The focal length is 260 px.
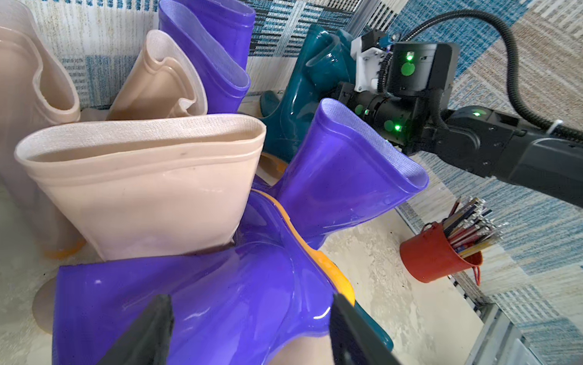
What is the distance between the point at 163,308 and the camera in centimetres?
8.9

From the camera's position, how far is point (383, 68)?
42.1 cm

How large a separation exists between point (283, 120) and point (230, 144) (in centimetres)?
38.5

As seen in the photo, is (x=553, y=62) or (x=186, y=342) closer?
(x=186, y=342)

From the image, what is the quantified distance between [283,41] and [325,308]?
61.9 cm

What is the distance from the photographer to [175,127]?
0.595 ft

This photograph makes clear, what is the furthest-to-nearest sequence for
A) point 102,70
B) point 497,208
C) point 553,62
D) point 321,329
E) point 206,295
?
1. point 497,208
2. point 553,62
3. point 102,70
4. point 321,329
5. point 206,295

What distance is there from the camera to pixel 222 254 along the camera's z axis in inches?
10.60

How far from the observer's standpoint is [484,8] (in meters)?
0.595

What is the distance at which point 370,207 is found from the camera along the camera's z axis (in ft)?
1.220

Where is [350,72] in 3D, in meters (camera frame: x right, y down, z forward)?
(0.103, -0.186, 0.469)

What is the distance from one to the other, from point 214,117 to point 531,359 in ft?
2.888

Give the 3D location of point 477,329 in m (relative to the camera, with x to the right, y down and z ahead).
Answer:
(0.406, 0.303, 0.669)

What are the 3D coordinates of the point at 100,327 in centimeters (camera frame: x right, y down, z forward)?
(-13.5, 9.6, 17.0)

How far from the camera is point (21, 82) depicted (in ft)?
0.653

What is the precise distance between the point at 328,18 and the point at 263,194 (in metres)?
0.560

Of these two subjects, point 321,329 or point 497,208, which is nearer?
point 321,329

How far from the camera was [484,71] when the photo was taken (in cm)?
62.7

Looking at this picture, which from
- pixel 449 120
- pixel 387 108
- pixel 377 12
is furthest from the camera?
pixel 377 12

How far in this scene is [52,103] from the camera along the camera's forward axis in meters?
0.172

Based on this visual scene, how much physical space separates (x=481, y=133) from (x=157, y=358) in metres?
0.374

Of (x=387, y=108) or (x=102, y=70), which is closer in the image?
(x=387, y=108)

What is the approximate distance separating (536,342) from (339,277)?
685 mm
